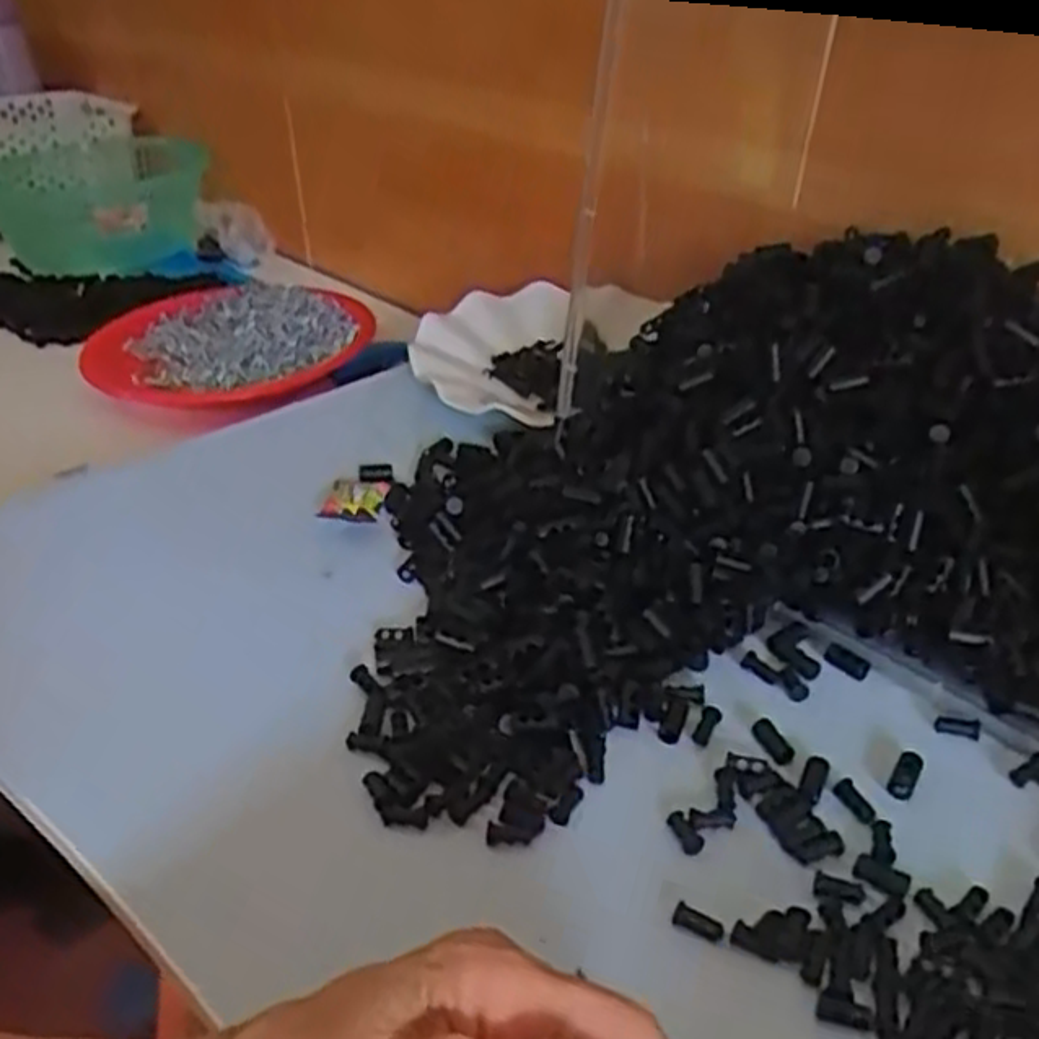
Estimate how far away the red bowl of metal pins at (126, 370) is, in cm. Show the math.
Endpoints: (79, 352), (373, 337)
Real span: about 24.7 cm
Apparent span = sqrt((373 - 79)^2 + (352 - 337)^2) = 294 px
Focal length: about 1040 px
Depth = focal length * real span / apparent span = 1040 * 24.7 / 294 = 87.4 cm
